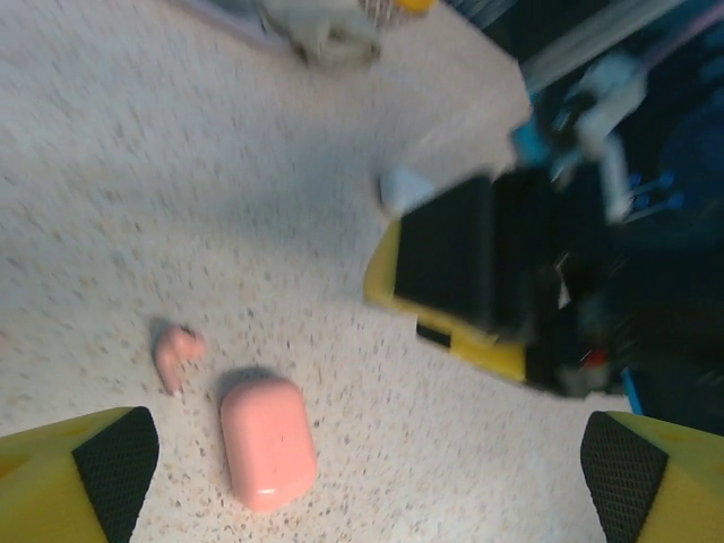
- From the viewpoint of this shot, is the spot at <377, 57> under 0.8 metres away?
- yes
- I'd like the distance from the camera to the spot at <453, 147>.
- Around 0.487 metres.
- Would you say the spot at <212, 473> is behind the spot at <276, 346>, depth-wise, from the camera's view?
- no
